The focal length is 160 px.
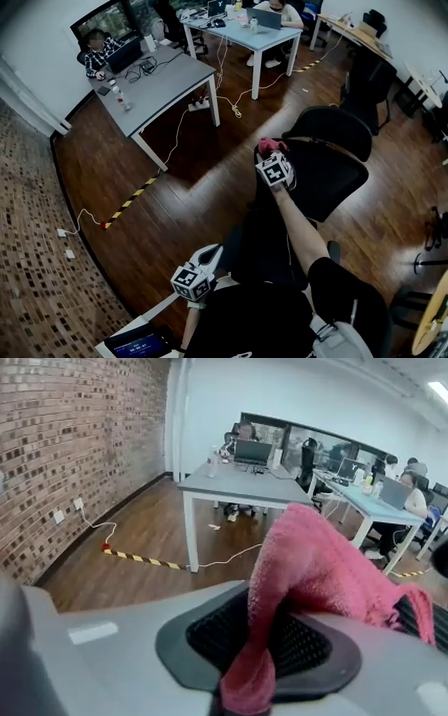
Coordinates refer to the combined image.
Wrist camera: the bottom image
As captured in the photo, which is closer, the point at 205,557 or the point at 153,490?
the point at 205,557

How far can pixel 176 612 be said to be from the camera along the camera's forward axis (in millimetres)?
69

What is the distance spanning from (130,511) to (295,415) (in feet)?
9.747

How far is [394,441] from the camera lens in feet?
5.644

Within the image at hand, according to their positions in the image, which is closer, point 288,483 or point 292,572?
point 292,572

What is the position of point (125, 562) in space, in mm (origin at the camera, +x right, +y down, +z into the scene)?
(-878, 244, 1375)

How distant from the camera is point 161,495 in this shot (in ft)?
7.977

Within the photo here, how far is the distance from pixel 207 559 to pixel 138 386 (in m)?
2.374

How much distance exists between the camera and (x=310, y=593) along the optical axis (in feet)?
0.277

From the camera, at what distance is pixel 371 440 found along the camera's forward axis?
1.905 m

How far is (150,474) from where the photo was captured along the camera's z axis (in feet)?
8.429

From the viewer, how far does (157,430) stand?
233.2 centimetres

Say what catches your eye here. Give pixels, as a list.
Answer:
- pink cloth (316, 562)

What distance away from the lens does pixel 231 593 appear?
8.9 cm

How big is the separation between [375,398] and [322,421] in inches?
50.62

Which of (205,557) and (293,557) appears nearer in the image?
(293,557)

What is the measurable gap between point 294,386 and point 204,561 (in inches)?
115.45

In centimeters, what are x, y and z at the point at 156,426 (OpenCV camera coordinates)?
(-122.7, -176.8, 225.9)
